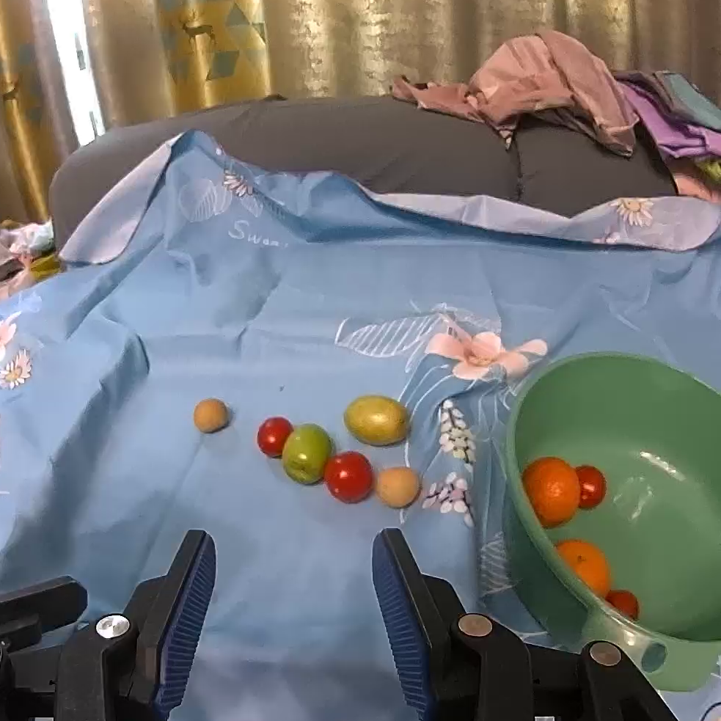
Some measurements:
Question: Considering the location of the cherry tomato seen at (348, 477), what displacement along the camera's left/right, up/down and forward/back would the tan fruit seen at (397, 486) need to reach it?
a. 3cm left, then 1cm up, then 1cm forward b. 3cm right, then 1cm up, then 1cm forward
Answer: a

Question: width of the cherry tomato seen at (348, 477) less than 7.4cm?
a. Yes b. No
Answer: a

